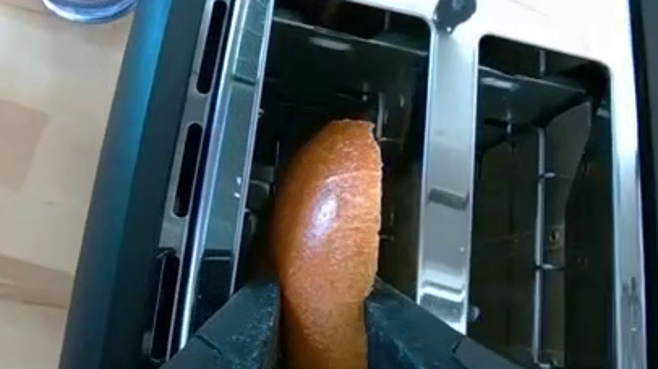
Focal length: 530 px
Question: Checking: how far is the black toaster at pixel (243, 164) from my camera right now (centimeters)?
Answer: The depth is 10.0 centimeters.

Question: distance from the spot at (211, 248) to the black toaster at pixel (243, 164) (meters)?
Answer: Looks like 0.017 meters.

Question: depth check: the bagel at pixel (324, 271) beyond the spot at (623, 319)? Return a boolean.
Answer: false

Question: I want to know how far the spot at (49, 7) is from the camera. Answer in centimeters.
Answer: Approximately 27.1 centimeters.

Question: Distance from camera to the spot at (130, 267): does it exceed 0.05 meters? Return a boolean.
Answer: true

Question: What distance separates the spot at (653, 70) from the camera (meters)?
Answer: Approximately 0.137 meters.

